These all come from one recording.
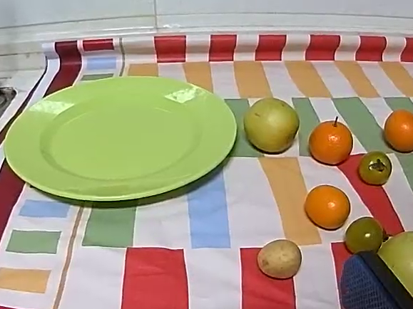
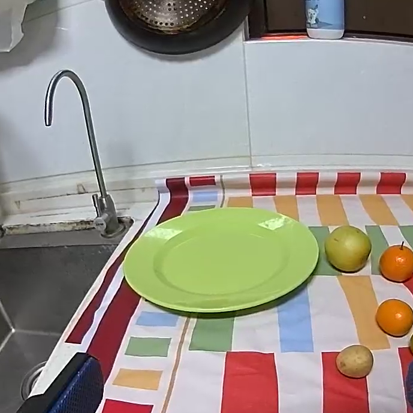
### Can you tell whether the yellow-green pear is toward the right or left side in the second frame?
right

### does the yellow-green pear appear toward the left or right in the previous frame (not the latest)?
right

